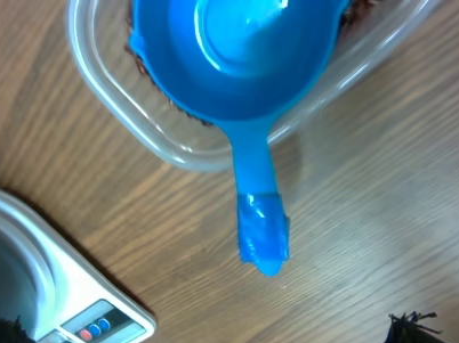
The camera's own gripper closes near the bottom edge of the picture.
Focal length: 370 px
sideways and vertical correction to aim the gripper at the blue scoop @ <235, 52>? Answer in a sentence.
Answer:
To center the blue scoop @ <235, 52> on the tool axis, the gripper moves 14 millimeters to the right and 63 millimeters up.
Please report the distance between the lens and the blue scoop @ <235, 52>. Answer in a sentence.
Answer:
In camera coordinates, the blue scoop @ <235, 52> has a depth of 184 millimeters.
